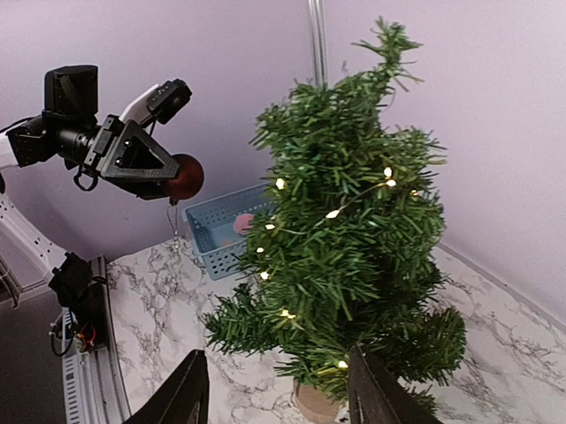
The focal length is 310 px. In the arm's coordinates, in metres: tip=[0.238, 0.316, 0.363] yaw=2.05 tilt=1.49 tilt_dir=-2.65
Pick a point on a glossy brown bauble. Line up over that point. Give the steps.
Glossy brown bauble: at (181, 189)
Where the gripper would land: below the image
Gap right in the image ~ -0.100 m
Gap up in the image ~ 0.215 m
Image right, in the arm's axes = (cos(yaw), sin(yaw)) = (cos(2.05), sin(2.05)) = (-0.461, 0.887)
Image up, in the arm's axes = (-sin(yaw), cos(yaw)) = (-0.887, -0.461)
Move = gap right * image right + gap up * image up = -0.100 * (-0.461, 0.887) + 0.215 * (-0.887, -0.461) = (-0.145, -0.188) m
New position = tip + move = (0.238, 0.316) + (-0.145, -0.188) = (0.093, 0.128) m
Length of the move = sqrt((-0.145)**2 + (-0.188)**2) = 0.237 m
Lined up before moving (within 0.02 m)? 0.237 >= 0.02, so no
